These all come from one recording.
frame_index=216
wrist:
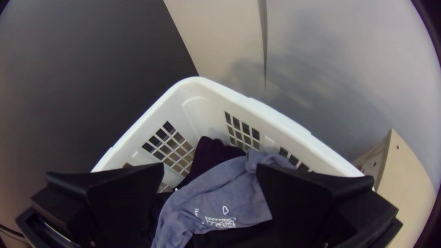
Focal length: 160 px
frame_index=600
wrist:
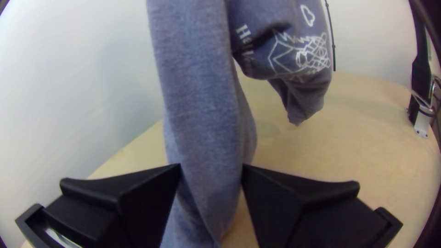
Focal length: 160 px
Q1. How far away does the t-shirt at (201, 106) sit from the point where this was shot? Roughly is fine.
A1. 8 centimeters

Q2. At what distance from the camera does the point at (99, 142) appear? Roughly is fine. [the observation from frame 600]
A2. 42 centimeters

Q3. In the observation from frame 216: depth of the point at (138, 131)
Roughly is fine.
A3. 29 centimeters

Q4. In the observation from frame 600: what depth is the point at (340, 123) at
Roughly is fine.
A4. 22 centimeters

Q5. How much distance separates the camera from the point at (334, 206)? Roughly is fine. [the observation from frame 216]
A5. 4 centimeters

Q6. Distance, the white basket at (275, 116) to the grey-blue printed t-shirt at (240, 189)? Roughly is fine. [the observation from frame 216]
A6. 14 centimeters

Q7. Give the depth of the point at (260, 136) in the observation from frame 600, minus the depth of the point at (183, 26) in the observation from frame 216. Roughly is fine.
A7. -43 centimeters

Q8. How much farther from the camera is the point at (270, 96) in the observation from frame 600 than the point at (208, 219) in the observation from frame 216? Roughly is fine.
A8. 12 centimeters

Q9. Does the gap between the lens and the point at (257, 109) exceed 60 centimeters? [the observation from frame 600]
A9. Nope

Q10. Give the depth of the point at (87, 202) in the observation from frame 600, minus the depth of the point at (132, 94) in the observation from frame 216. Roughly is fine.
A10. -75 centimeters

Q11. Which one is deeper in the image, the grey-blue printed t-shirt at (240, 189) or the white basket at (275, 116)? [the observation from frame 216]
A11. The grey-blue printed t-shirt

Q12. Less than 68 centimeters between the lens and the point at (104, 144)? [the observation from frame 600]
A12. Yep

